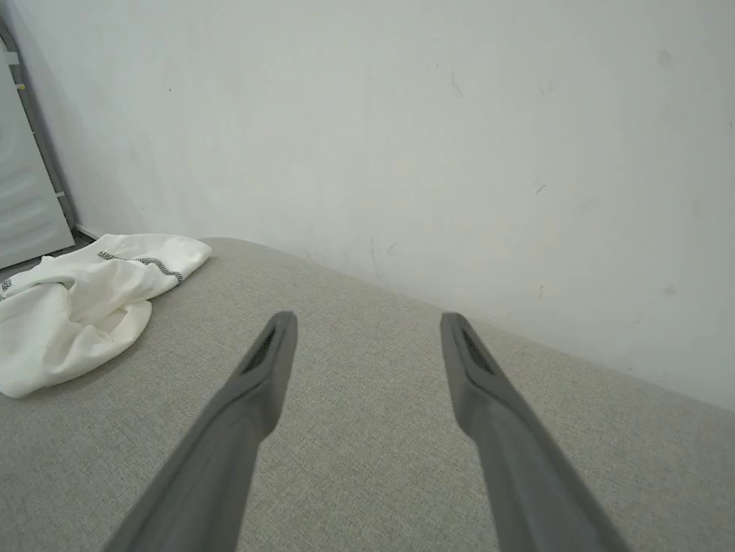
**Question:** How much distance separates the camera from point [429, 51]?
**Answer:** 43.5 centimeters.

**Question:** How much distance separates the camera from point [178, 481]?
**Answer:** 6.1 centimeters.

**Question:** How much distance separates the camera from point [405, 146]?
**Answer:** 50.6 centimeters.

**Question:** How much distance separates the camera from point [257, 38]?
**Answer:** 58.3 centimeters.

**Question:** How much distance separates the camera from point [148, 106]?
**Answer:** 85.2 centimeters.

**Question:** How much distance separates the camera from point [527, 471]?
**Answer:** 6.2 centimeters.

